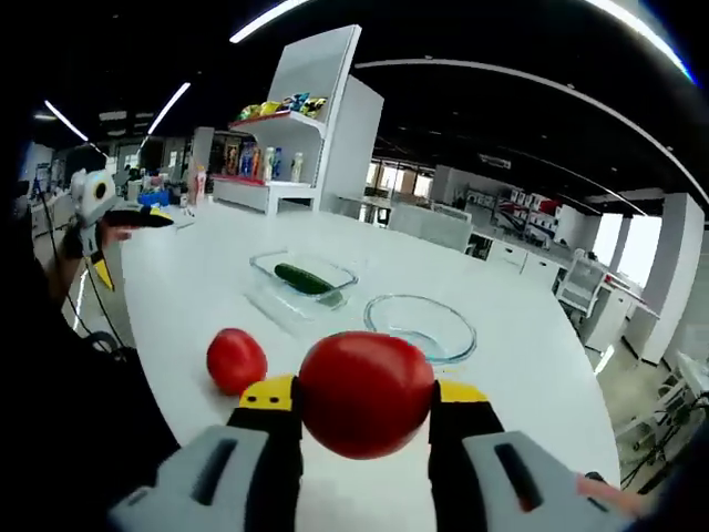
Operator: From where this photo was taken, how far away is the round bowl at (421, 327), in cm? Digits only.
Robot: 39.8
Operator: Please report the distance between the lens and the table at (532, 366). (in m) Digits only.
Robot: 0.338
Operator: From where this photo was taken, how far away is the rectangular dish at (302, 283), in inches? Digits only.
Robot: 17.3
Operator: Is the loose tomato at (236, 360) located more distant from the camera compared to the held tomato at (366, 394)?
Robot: Yes.
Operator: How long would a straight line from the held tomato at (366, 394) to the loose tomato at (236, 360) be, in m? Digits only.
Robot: 0.180
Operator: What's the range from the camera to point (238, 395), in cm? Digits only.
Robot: 19.6
